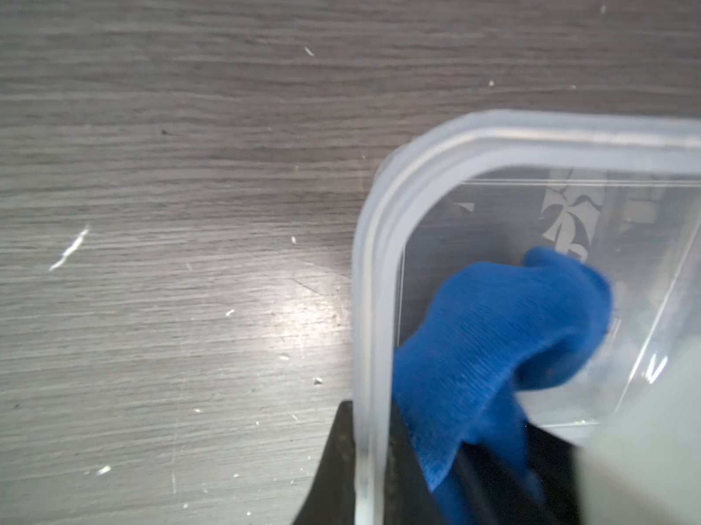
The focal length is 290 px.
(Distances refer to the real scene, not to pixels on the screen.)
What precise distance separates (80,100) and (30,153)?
0.081ft

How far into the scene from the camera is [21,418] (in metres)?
0.141

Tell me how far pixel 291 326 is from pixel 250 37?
0.336ft

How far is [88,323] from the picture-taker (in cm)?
12.6

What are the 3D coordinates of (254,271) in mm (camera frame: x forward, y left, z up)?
(123, 39, -3)

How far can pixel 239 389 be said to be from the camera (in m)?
0.145

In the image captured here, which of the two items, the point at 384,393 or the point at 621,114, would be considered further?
the point at 621,114

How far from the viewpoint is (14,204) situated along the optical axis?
0.106 metres

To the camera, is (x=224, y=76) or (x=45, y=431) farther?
(x=45, y=431)

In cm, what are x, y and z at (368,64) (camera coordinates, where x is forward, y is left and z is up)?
(9.8, -0.6, 6.3)

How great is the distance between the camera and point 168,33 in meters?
0.091

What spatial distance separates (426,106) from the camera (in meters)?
0.104

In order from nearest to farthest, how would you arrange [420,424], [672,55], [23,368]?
[420,424] → [672,55] → [23,368]

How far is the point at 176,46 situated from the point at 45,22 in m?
0.036

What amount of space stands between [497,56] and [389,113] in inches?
1.66

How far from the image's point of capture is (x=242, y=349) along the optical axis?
137 millimetres

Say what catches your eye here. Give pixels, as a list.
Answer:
- blue cloth [494,336]

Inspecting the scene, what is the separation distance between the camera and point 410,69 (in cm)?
9.9
